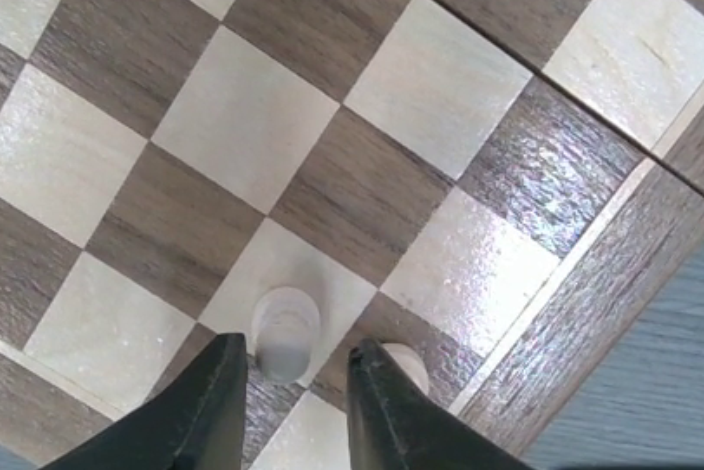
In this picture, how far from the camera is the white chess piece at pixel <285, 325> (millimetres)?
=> 165 mm.
